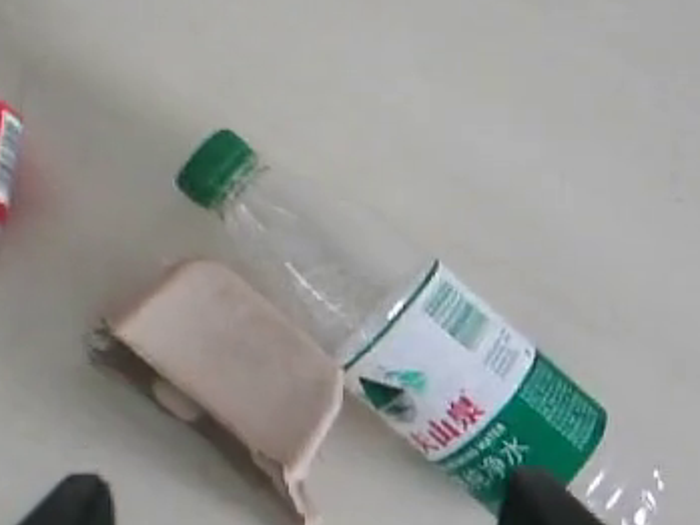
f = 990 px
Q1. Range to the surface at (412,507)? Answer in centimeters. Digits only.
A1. 41.9

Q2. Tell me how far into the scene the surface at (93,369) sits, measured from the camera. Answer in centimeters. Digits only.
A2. 39.9

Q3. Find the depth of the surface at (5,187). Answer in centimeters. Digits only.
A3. 36.2

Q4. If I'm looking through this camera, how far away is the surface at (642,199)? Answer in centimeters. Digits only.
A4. 46.8

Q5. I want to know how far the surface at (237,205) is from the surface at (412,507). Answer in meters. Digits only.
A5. 0.149

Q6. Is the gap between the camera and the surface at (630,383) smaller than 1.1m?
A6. Yes

